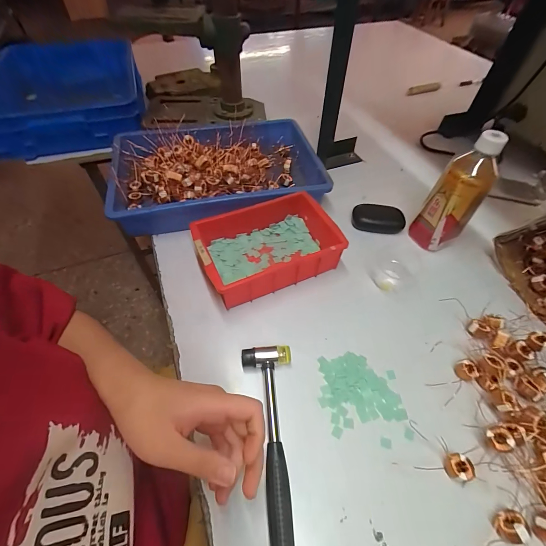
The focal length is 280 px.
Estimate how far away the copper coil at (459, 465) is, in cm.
29.5
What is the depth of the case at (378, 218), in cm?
51.2
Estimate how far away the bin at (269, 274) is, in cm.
43.7
